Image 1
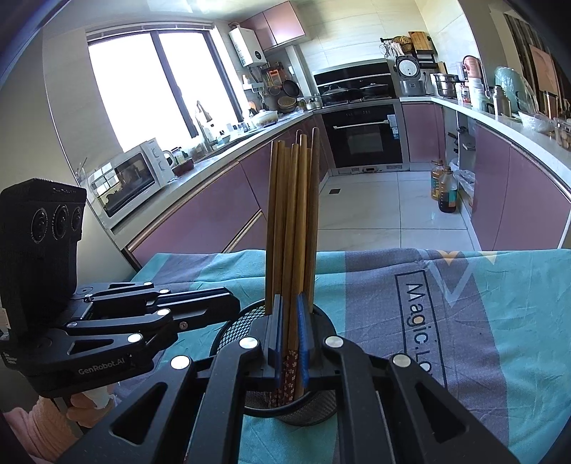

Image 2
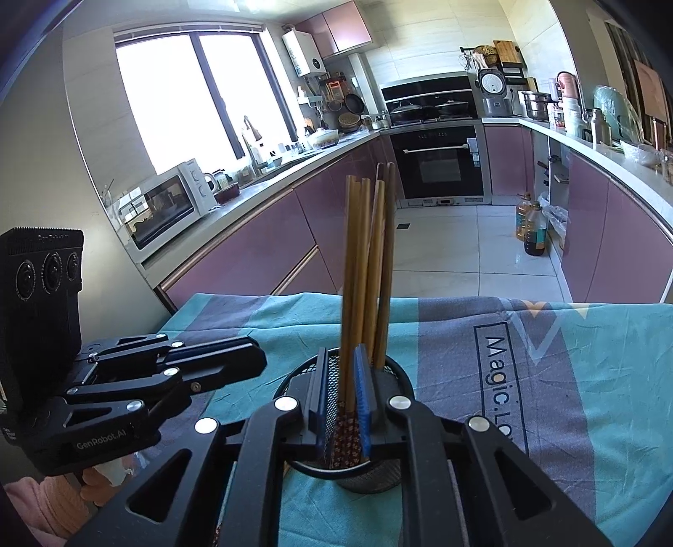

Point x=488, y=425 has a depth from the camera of 6cm.
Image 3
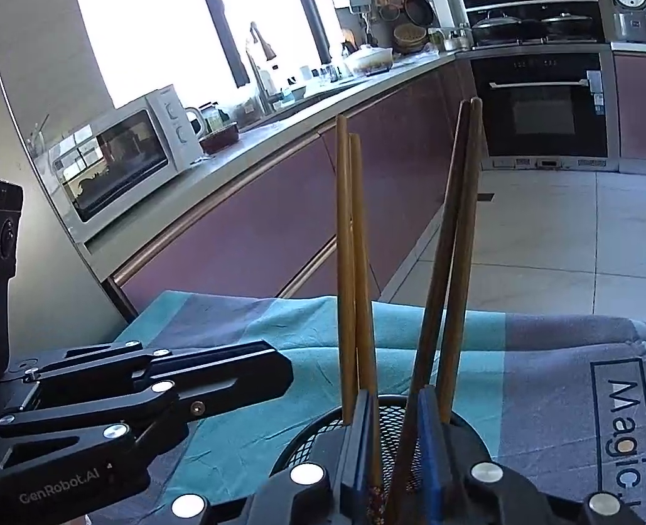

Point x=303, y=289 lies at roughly 108cm from the camera.
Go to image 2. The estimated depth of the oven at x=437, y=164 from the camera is 191cm.
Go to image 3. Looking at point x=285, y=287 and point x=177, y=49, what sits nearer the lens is point x=285, y=287.
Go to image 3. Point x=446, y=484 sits 6cm from the camera.
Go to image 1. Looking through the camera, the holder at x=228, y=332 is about 16cm away.
